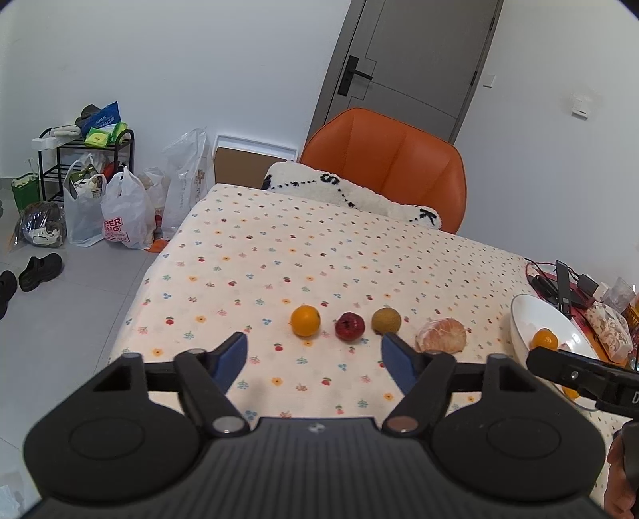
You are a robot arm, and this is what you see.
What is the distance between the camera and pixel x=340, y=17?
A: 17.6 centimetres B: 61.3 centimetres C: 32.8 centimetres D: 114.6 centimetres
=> D
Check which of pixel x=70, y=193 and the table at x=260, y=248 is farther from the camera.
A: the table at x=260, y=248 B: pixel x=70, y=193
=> B
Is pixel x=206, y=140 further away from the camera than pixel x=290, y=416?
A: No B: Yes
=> B
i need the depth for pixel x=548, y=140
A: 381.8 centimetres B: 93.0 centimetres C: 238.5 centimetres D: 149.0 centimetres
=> B
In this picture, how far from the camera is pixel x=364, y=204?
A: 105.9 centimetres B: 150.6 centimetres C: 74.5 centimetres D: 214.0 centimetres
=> C
